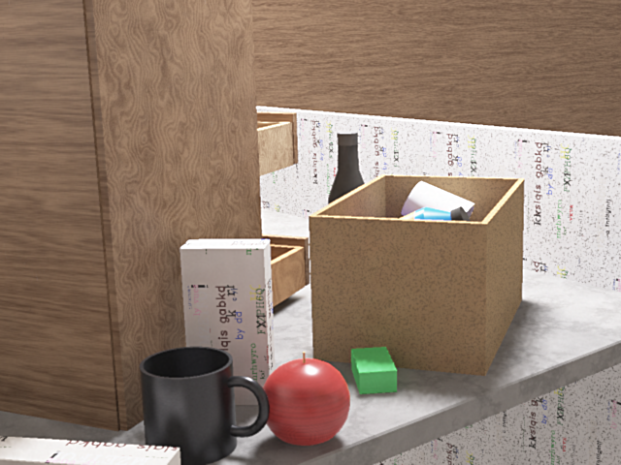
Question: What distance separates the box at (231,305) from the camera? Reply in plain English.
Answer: I'd say 92.2 cm.

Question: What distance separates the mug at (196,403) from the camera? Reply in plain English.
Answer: I'd say 80.5 cm.

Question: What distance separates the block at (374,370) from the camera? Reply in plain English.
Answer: I'd say 96.1 cm.

